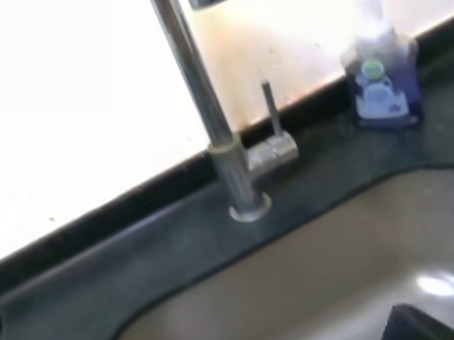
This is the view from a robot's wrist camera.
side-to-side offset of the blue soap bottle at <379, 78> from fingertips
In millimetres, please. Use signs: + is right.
+142

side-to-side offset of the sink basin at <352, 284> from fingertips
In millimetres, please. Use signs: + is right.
+128

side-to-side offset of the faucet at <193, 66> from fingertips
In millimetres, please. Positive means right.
-15

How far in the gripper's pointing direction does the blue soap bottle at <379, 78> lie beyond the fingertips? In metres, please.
0.274

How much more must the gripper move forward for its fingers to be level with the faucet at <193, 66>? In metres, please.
0.224

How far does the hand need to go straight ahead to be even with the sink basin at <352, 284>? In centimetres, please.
17.7

